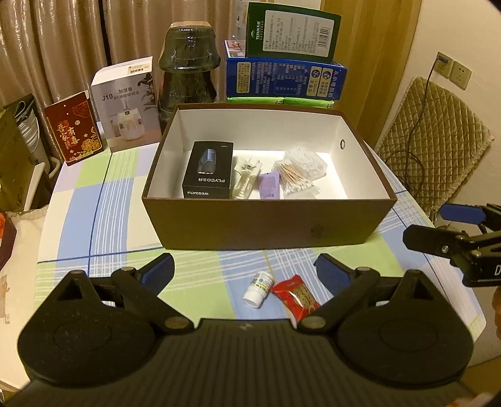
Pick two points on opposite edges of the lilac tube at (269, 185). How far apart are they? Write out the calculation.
Actual size ~ 3.8 cm
Edge pixels: (258, 185), (279, 185)
Size in the image = 279 - 258 = 21 px
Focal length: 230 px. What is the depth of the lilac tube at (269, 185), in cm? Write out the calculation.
Depth = focal length * actual size / size in the image = 230 * 3.8 / 21 = 41.6 cm
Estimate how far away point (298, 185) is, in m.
0.43
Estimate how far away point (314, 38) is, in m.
0.40
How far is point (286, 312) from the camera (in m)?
0.29
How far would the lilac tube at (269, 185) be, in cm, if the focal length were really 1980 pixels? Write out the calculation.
Depth = focal length * actual size / size in the image = 1980 * 3.8 / 21 = 358.3 cm
